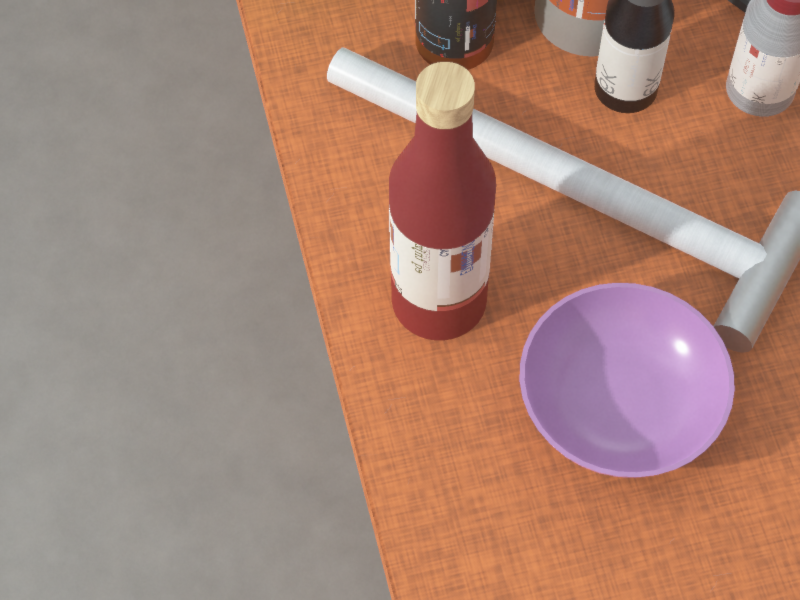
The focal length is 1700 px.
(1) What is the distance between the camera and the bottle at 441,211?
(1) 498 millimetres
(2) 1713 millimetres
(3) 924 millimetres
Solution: 3
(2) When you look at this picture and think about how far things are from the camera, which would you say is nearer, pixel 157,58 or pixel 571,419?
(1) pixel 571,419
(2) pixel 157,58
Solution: 1
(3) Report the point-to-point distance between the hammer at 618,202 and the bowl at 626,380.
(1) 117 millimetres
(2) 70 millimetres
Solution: 1
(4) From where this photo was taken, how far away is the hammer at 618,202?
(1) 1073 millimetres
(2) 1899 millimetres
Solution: 1
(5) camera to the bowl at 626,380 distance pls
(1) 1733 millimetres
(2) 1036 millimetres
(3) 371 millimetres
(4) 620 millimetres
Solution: 2
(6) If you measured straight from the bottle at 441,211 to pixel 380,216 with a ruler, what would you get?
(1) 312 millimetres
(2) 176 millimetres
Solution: 2
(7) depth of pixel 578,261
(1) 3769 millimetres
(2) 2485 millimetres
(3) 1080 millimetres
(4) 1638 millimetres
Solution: 3
